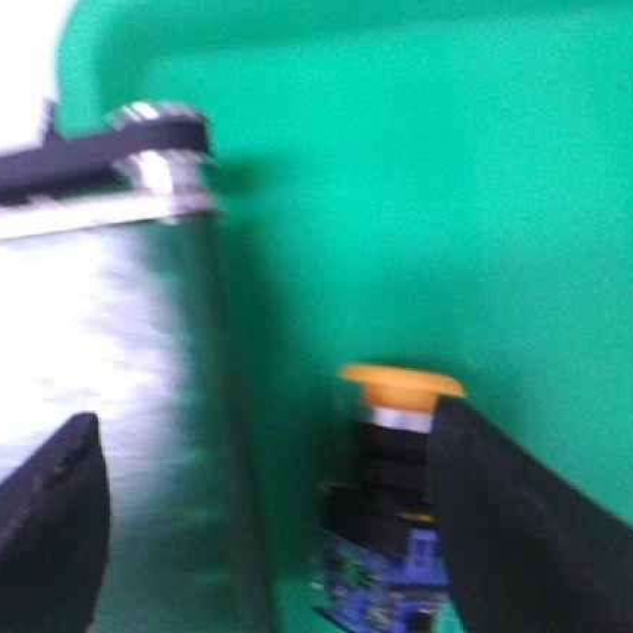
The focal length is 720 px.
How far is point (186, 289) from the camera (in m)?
0.183
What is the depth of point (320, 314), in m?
0.250
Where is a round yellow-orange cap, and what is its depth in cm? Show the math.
Pixel: (390, 387)
Edges: (399, 409), (404, 369)
Apparent size = √((404 - 399)² + (409 - 369)²) = 40 px
Real size ≈ 1.2 cm
Depth = focal length · real size / apparent size = 720 · 1.2 / 40 = 21.6 cm
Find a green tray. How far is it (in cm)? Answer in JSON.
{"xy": [475, 126], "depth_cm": 25.8}
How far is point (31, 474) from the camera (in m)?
0.092
